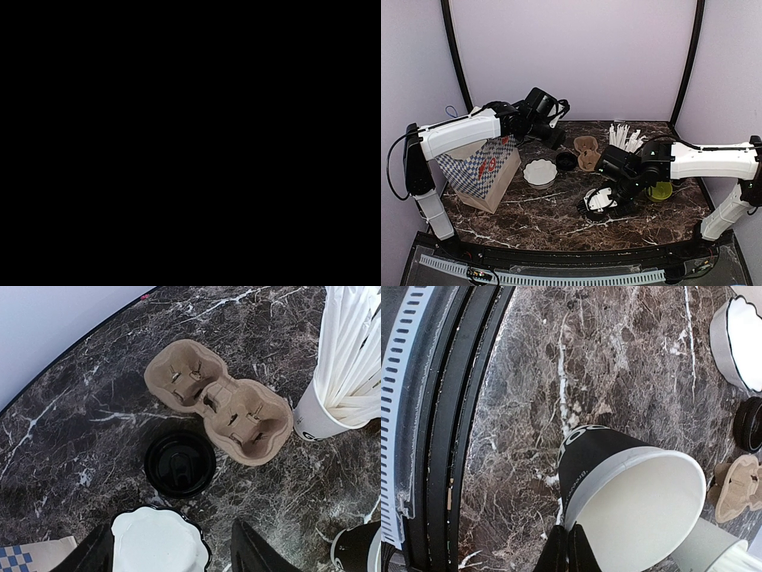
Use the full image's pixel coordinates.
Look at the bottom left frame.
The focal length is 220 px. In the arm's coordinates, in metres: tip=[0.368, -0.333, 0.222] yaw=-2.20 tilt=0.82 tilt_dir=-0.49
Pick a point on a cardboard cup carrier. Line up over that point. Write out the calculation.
Cardboard cup carrier: at (221, 399)
Going straight down, the gripper lands at: (193, 514)
Gap right in the picture ≈ 0.045 m
Gap up in the picture ≈ 0.143 m
Picture right, in the arm's axes = (cos(yaw), sin(yaw)) = (cos(-2.20), sin(-2.20)) = (-0.589, -0.808)
Picture up, in the arm's axes = (-sin(yaw), cos(yaw)) = (0.808, -0.589)
Move = gap right × picture right + gap up × picture up = 0.045 × (-0.589, -0.808) + 0.143 × (0.808, -0.589) = (0.089, -0.121) m
Goal = tip + move = (0.368, -0.333) + (0.089, -0.121) = (0.457, -0.454) m
Length of the move = √(0.089² + (-0.121)²) = 0.150 m
Lined up before moving (within 0.02 m)? 0.150 ≥ 0.02, so no
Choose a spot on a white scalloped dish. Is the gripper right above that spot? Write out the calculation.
White scalloped dish: at (156, 543)
Going straight down, the gripper lands at: (193, 514)
Gap right in the picture ≈ -0.050 m
Gap up in the picture ≈ -0.039 m
Picture right, in the arm's axes = (cos(yaw), sin(yaw)) = (cos(-2.20), sin(-2.20)) = (-0.589, -0.808)
Picture up, in the arm's axes = (-sin(yaw), cos(yaw)) = (0.808, -0.589)
Move = gap right × picture right + gap up × picture up = -0.050 × (-0.589, -0.808) + (-0.039) × (0.808, -0.589) = (-0.002, 0.063) m
Goal = tip + move = (0.368, -0.333) + (-0.002, 0.063) = (0.366, -0.270) m
Length of the move = √((-0.002)² + 0.063²) = 0.063 m
Lined up (within 0.02 m)? 0.063 ≥ 0.02, so no
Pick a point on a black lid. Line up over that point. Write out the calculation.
Black lid: at (180, 463)
Going straight down, the gripper lands at: (193, 514)
Gap right in the picture ≈ -0.014 m
Gap up in the picture ≈ 0.069 m
Picture right, in the arm's axes = (cos(yaw), sin(yaw)) = (cos(-2.20), sin(-2.20)) = (-0.589, -0.808)
Picture up, in the arm's axes = (-sin(yaw), cos(yaw)) = (0.808, -0.589)
Move = gap right × picture right + gap up × picture up = -0.014 × (-0.589, -0.808) + 0.069 × (0.808, -0.589) = (0.064, -0.029) m
Goal = tip + move = (0.368, -0.333) + (0.064, -0.029) = (0.432, -0.362) m
Length of the move = √(0.064² + (-0.029)²) = 0.070 m
Lined up before moving (within 0.02 m)? 0.070 ≥ 0.02, so no
